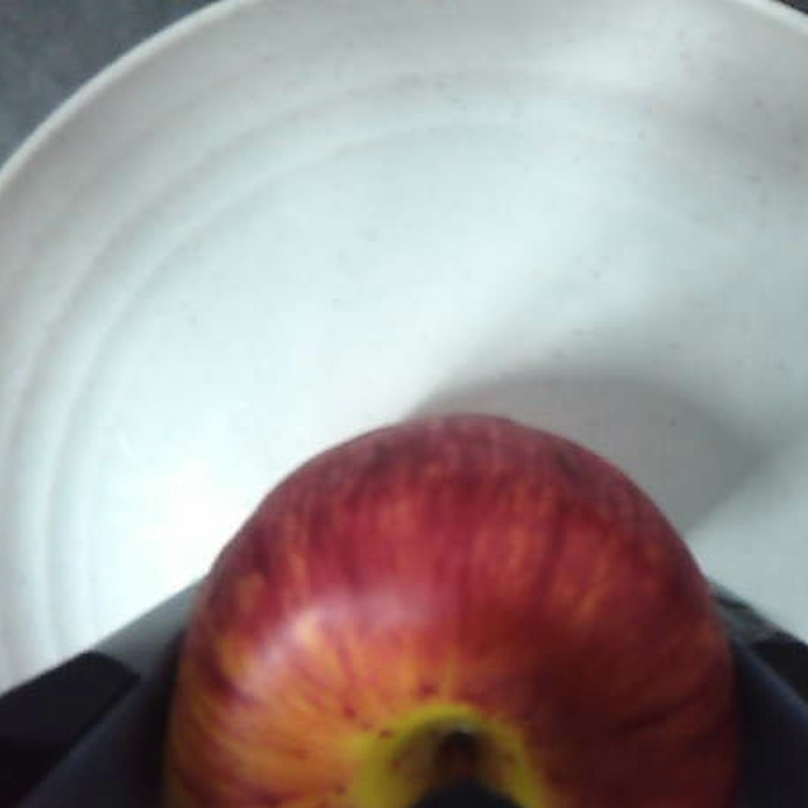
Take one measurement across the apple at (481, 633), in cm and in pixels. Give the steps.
True span ≈ 6.0 cm
Edge pixels: (187, 633), (725, 633)
Span in pixels = 725 − 187 = 538 px
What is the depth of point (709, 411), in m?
0.130
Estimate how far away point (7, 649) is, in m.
0.141
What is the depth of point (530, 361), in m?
0.136
